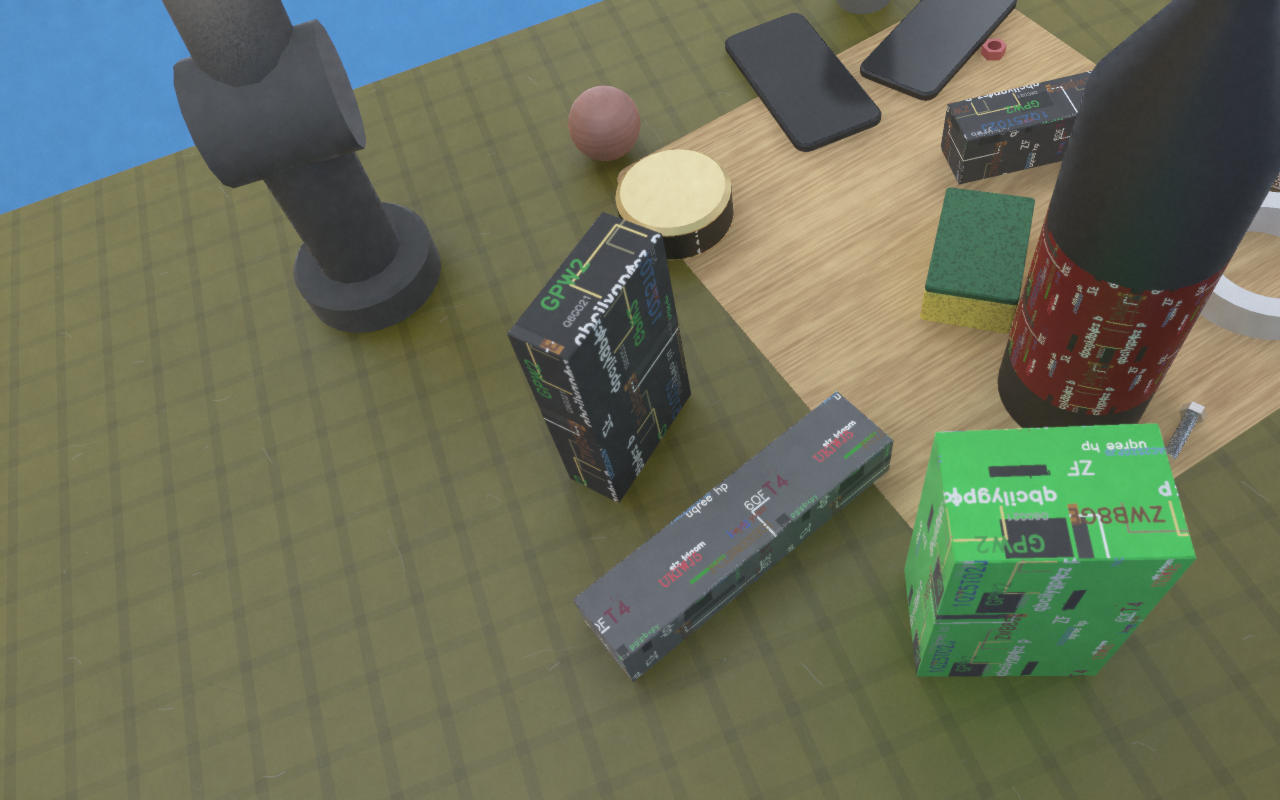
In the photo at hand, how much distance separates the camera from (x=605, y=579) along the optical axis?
552 millimetres

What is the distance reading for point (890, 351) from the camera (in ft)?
2.14

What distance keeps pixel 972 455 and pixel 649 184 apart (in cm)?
36.8

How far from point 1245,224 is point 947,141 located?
12.10 inches

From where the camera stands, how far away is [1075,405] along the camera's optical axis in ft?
1.83

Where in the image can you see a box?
(606, 354)

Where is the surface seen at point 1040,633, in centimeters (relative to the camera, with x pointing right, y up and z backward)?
(19.3, -11.3, -47.1)

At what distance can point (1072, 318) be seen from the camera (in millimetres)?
506

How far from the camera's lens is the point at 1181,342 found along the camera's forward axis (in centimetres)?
51.9

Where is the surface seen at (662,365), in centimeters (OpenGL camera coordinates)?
(1.4, 2.1, -59.2)

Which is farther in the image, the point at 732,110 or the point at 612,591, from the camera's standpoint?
the point at 732,110

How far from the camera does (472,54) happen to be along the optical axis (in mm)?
880

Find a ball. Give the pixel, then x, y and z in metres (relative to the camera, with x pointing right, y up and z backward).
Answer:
(604, 123), at (-0.027, 0.209, -0.738)

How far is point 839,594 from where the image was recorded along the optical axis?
56.9 centimetres

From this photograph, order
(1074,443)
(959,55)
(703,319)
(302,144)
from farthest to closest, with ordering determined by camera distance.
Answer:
(959,55) → (703,319) → (302,144) → (1074,443)

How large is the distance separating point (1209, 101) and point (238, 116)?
19.56 inches

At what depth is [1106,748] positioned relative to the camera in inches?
19.90

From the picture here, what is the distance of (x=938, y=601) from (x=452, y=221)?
49.1 centimetres

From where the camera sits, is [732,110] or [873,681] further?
[732,110]
